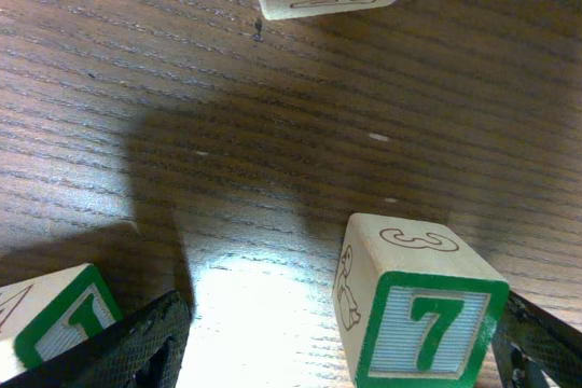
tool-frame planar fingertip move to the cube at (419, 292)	right 1.9 cm and up 2.1 cm
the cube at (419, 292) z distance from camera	7.3 cm
